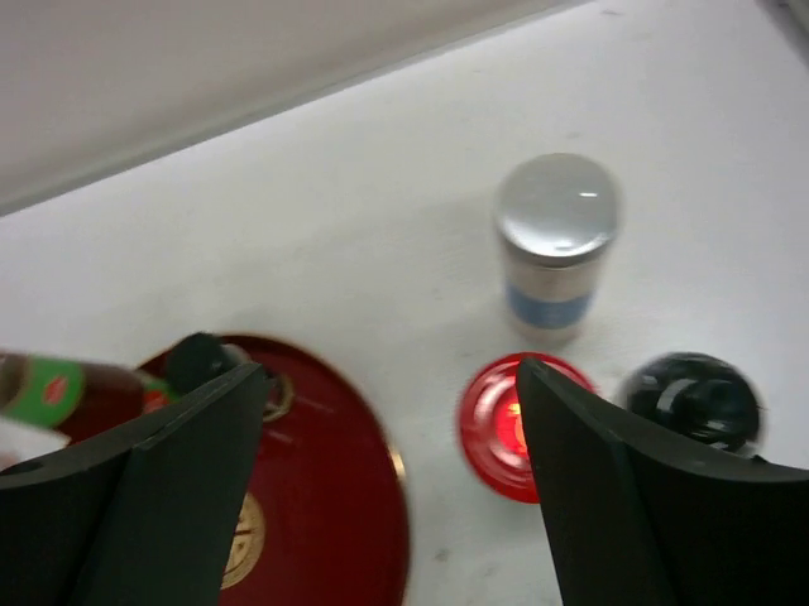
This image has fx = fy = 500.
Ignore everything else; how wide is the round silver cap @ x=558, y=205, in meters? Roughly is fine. Side to side, the width of the round silver cap @ x=558, y=205 is about 0.06 meters.
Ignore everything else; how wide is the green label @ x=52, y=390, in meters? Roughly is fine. Side to side, the width of the green label @ x=52, y=390 is about 0.03 meters.
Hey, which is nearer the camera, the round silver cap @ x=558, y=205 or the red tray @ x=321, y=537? Measured from the camera, the closer of the round silver cap @ x=558, y=205 and the red tray @ x=321, y=537 is the round silver cap.
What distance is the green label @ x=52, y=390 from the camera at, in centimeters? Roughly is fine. The distance between the lens and the green label @ x=52, y=390 is 27 centimeters.
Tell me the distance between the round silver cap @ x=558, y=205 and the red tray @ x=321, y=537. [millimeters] Straight-line distance, the round silver cap @ x=558, y=205 to the red tray @ x=321, y=537: 273 millimeters.
